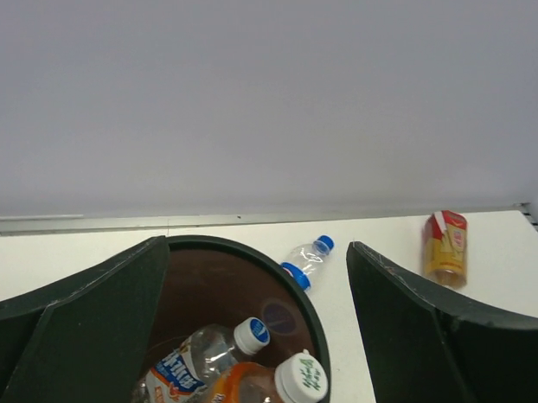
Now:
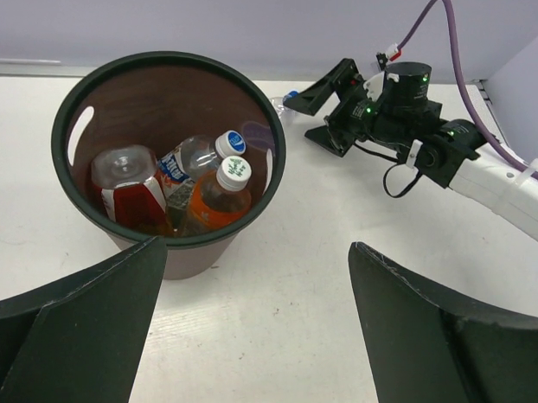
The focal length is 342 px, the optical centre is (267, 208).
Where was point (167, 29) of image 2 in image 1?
[189, 181]
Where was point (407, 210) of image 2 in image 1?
hidden
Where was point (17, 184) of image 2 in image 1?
hidden
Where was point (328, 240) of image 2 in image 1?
out of view
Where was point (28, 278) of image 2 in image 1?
out of view
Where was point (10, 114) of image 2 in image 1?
[20, 276]
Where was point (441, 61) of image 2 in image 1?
[477, 190]
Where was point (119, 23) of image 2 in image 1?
[142, 179]
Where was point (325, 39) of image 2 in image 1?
[352, 179]
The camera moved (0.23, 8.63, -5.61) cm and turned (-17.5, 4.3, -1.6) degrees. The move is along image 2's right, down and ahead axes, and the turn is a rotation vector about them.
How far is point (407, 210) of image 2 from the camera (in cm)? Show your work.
Match in image 1: hidden, so can't triangulate
Estimated depth ≈ 63.7 cm
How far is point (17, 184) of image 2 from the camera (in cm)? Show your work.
Match in image 1: hidden, so can't triangulate
Estimated depth ≈ 48.2 cm
